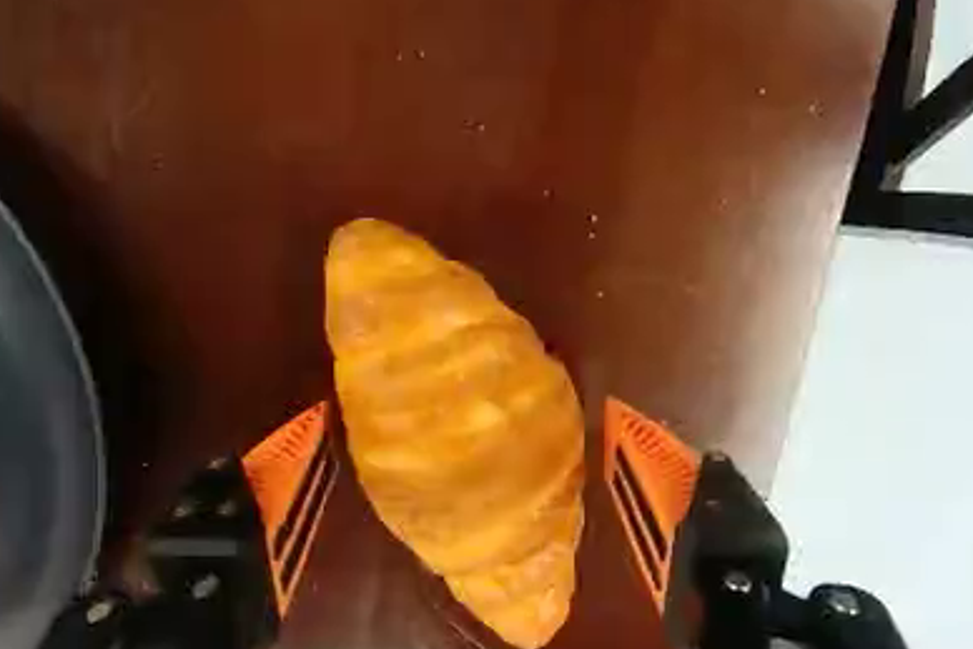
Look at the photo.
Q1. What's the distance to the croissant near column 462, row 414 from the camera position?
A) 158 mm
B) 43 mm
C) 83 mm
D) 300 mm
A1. A)

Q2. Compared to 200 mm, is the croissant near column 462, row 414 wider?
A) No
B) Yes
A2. A)

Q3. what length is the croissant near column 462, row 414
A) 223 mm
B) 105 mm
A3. B)

